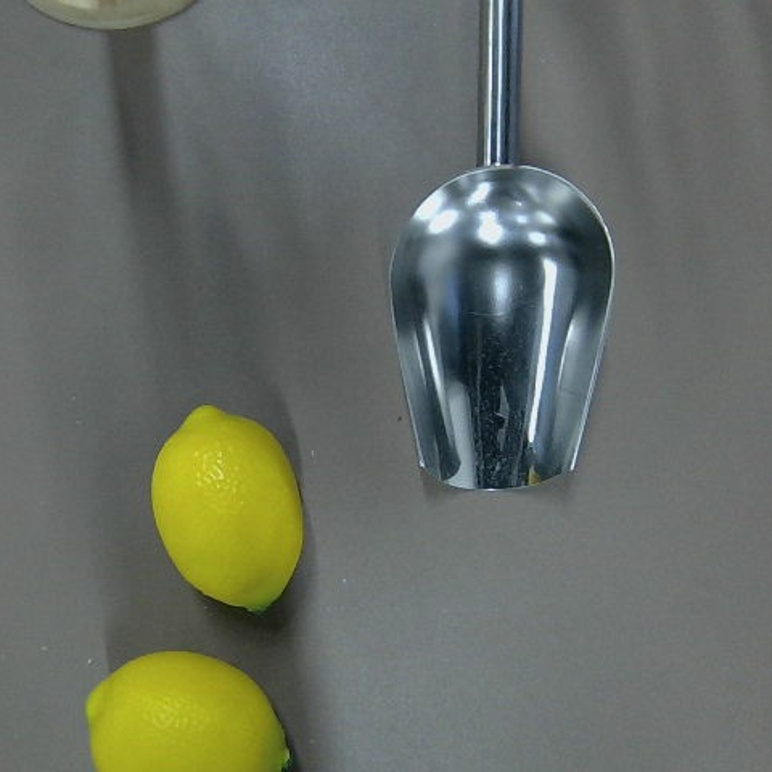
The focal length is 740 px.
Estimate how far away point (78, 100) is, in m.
0.386
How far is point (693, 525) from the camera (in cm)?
34.9
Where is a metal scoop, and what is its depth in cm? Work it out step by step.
Position in the image: (502, 274)
Edges: (398, 244), (610, 244)
Apparent span = 610 − 398 = 212 px
Real span ≈ 9.1 cm
Depth = focal length × real span ÷ apparent span = 740 × 9.1 ÷ 212 = 31.8 cm
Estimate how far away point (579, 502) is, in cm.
35.4
